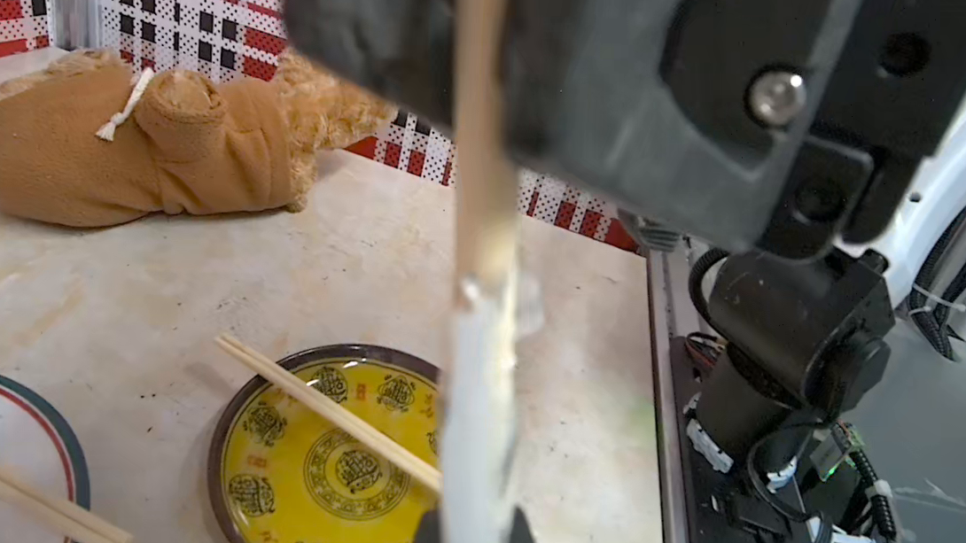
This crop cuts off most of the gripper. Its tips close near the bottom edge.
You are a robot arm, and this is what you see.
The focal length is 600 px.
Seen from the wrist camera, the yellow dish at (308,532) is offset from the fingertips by seventy-five millimetres left.
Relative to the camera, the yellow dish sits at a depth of two hundred eighty-one millimetres.
